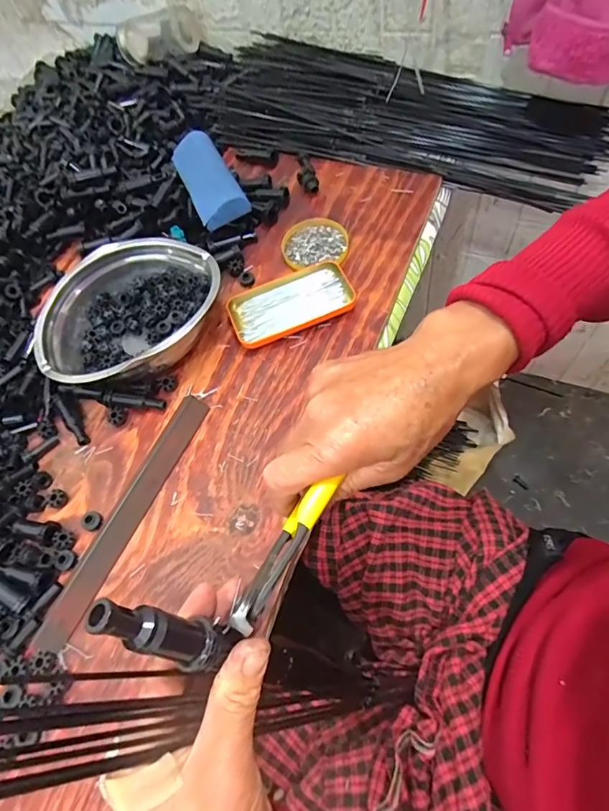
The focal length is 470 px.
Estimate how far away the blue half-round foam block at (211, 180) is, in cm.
60.8
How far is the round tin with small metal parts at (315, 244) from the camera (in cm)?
59.3
